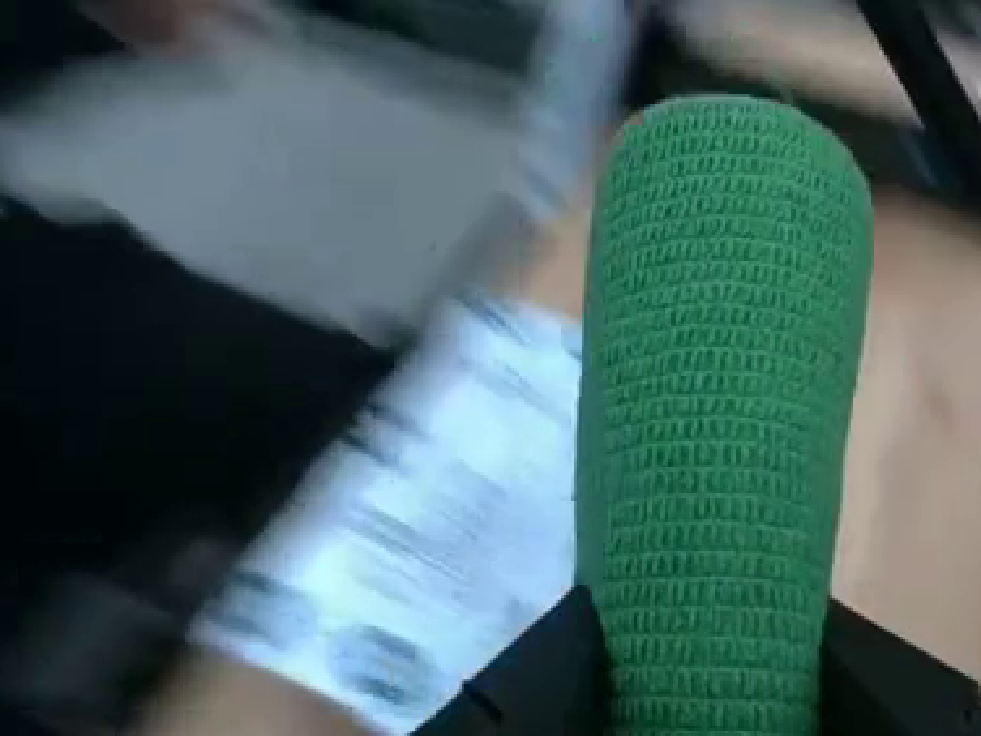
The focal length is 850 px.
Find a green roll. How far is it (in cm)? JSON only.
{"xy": [734, 220], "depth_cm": 9.6}
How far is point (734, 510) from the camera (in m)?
0.089
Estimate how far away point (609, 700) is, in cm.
8.8
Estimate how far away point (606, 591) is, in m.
0.092
